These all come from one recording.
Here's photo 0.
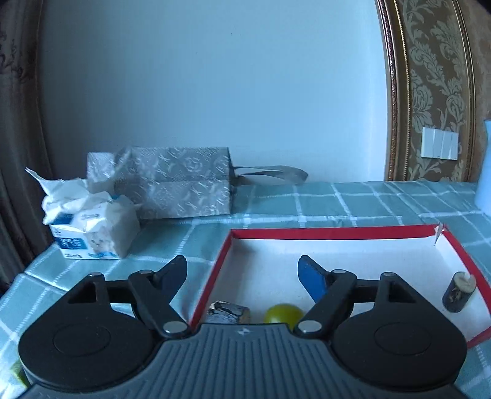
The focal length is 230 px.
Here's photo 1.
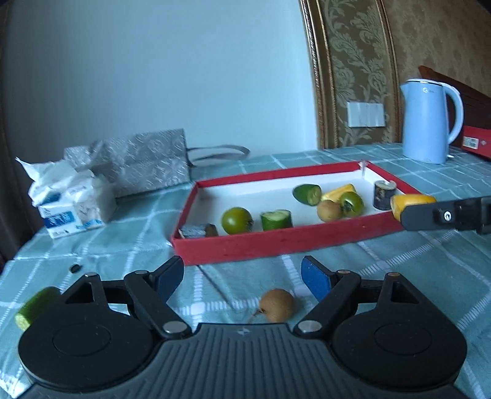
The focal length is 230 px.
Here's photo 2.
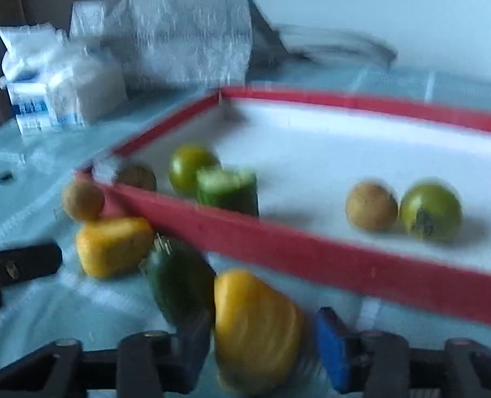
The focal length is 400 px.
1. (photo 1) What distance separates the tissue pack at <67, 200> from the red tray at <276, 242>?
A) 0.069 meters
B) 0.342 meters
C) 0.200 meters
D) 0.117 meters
B
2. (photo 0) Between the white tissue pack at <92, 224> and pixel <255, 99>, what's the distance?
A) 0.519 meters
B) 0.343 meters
A
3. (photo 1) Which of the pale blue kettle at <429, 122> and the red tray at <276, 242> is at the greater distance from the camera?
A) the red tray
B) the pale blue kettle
B
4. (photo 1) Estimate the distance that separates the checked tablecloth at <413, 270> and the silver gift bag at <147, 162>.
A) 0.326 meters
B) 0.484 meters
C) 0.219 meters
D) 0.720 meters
B
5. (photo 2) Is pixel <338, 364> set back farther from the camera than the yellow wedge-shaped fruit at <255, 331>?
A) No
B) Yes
A
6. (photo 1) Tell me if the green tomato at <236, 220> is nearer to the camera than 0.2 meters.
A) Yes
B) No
B
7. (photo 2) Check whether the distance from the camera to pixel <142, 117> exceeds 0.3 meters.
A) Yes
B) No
A
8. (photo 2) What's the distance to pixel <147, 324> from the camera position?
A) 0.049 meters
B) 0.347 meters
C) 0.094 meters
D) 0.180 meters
D
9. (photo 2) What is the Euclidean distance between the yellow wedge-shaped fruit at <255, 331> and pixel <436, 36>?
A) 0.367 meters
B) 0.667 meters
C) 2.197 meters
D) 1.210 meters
B
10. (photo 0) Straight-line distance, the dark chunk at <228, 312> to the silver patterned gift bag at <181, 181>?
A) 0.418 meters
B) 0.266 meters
B
